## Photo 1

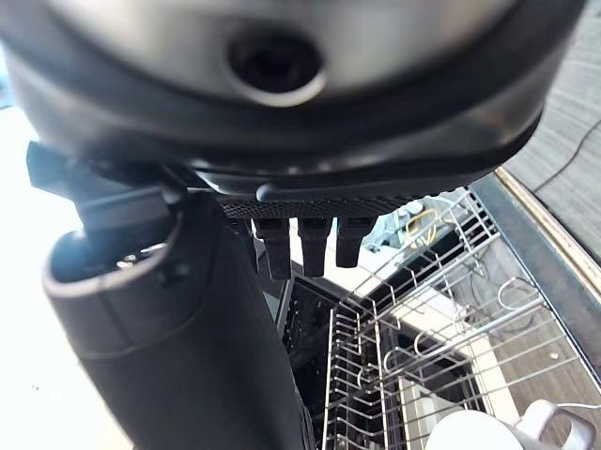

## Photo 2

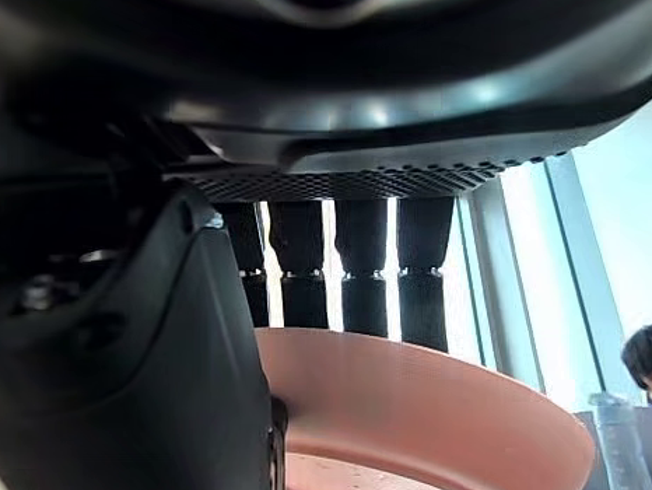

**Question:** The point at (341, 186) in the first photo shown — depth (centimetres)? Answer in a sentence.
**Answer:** From where the picture was taken, the point at (341, 186) in the first photo shown is about 6.3 centimetres away.

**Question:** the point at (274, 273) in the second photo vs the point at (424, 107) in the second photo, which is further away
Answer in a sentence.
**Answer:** Out of the point at (274, 273) in the second photo and the point at (424, 107) in the second photo, the one further from the camera is the point at (274, 273) in the second photo.

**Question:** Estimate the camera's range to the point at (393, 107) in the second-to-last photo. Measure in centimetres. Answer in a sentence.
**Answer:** The distance from the camera to the point at (393, 107) in the second-to-last photo is 4.8 centimetres.

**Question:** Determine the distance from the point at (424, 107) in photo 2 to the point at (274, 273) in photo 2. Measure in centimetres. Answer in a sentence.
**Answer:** As the crow flies, the point at (424, 107) in photo 2 to the point at (274, 273) in photo 2 is 8.9 centimetres.

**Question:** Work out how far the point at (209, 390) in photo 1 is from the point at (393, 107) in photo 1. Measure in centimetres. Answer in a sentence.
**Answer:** Measured in 3D, the distance from the point at (209, 390) in photo 1 to the point at (393, 107) in photo 1 is 6.7 centimetres.

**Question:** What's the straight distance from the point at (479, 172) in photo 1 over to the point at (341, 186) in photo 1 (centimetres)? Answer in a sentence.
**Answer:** Measured point to point, the point at (479, 172) in photo 1 and the point at (341, 186) in photo 1 are 3.0 centimetres apart.

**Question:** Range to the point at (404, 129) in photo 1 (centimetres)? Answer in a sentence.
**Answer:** The point at (404, 129) in photo 1 appears at a camera distance of 5.1 centimetres.

